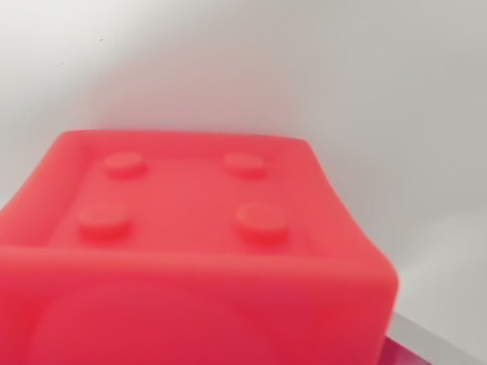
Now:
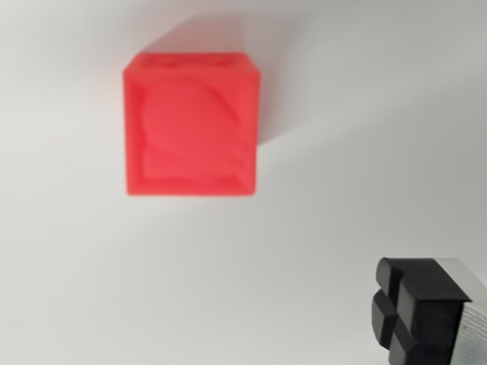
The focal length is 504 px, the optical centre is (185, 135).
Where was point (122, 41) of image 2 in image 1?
[27, 108]
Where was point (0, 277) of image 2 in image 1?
out of view
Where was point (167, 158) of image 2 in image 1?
out of view
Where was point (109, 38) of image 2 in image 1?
out of view
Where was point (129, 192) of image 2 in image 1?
out of view
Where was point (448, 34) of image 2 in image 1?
out of view
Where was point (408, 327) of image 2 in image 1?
on the gripper
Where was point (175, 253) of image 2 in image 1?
out of view
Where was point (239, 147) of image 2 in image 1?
out of view
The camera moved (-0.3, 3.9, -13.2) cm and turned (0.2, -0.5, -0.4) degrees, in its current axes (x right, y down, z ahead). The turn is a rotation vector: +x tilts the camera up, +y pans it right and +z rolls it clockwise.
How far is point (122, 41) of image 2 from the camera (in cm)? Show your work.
Same point in image 1: (27, 108)
Lens distortion: small
Without the rotation = (27, 108) rotated by (-0.2, 0.5, 0.4) degrees = (32, 109)
Shift in x = 32 - 122 = -90 px
Pixels from centre = 32 - 185 = -153 px
Depth = (focal length × move right - pixels from centre × move ahead) / shift = (504 × (-0.3) - (-153) × (-13.2)) / (-90) = (-151.2 - 2019.6) / (-90) = -2170.8 / (-90) = 24.1 cm
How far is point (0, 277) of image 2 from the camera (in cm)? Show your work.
Same point in image 1: out of view, so can't triangulate
Estimated depth ≈ 28.2 cm
